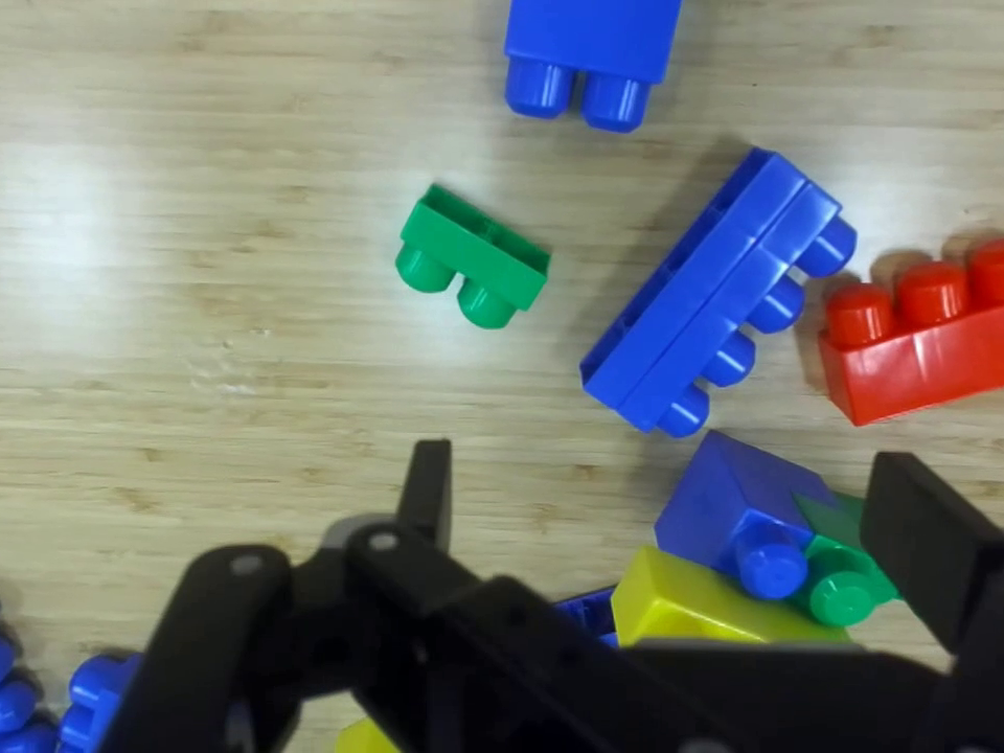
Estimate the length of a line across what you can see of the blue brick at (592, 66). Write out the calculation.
Physical size: about 6.1 cm
Edges: (508, 66), (666, 66)
Apparent size = 666 - 508 = 158 px
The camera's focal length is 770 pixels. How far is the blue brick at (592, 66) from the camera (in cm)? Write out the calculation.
Depth = focal length * physical size / apparent size = 770 * 6.1 / 158 = 29.7 cm
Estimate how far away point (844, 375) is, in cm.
34.0
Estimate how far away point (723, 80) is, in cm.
32.6
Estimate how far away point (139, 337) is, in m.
0.372
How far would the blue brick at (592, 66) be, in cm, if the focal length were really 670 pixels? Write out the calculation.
Depth = focal length * physical size / apparent size = 670 * 6.1 / 158 = 25.9 cm
